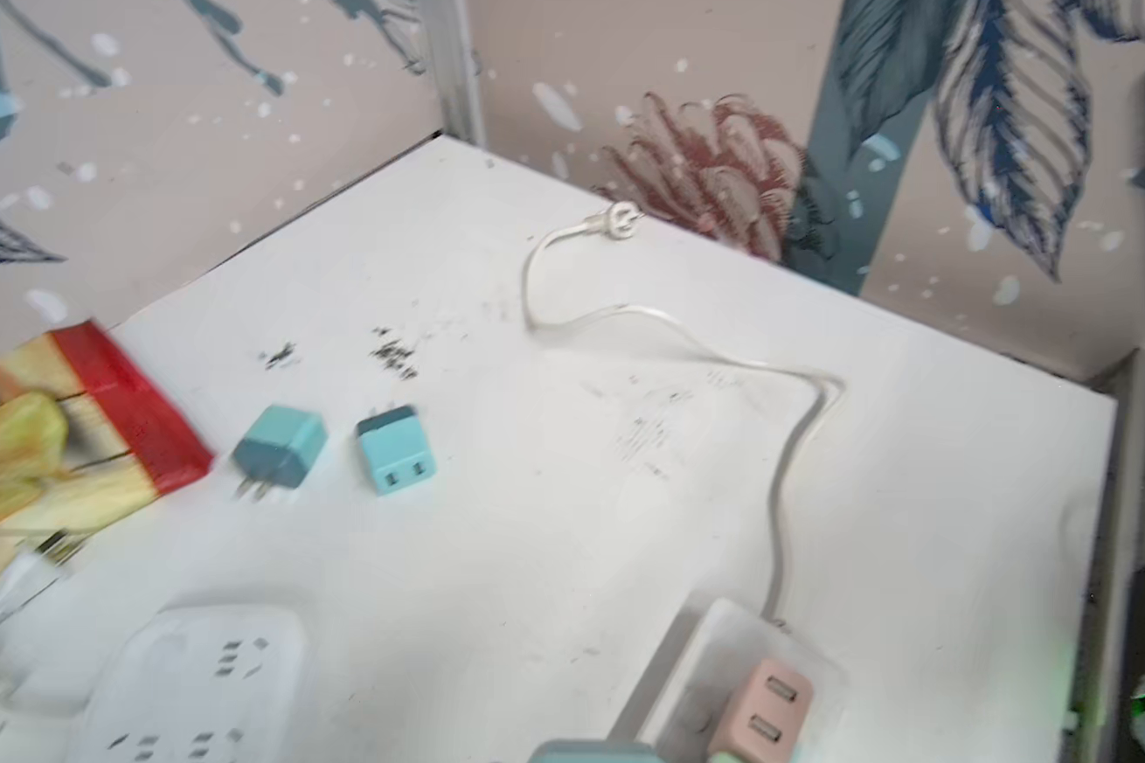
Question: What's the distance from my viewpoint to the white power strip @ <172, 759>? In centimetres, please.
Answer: Close to 27.1 centimetres.

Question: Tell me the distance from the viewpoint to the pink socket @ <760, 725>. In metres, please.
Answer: It's about 0.238 metres away.

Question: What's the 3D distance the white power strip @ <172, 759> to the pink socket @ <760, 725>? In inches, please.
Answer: Estimated: 10.4 inches.

